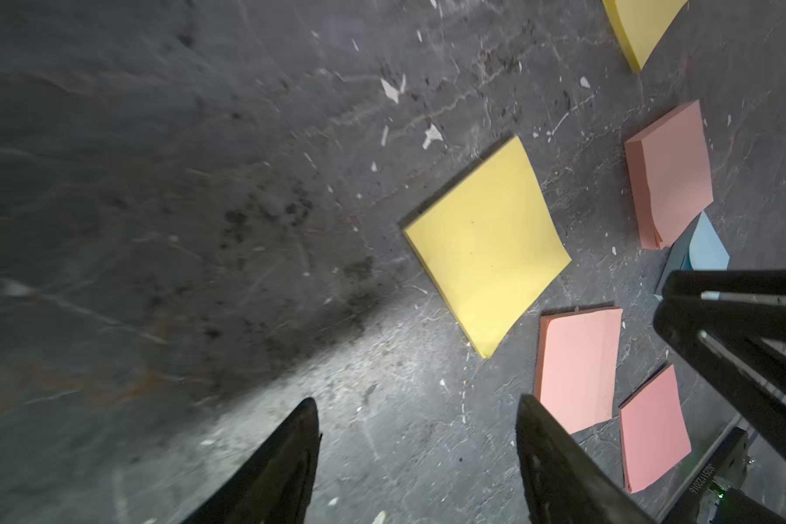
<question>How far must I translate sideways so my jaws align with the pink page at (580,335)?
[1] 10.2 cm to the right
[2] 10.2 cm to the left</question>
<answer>[1]</answer>
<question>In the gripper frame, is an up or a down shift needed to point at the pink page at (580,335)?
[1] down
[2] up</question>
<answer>[1]</answer>
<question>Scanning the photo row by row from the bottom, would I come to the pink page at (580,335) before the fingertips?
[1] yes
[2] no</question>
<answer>[2]</answer>
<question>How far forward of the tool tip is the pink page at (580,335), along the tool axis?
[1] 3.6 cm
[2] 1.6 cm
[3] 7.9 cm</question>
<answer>[3]</answer>
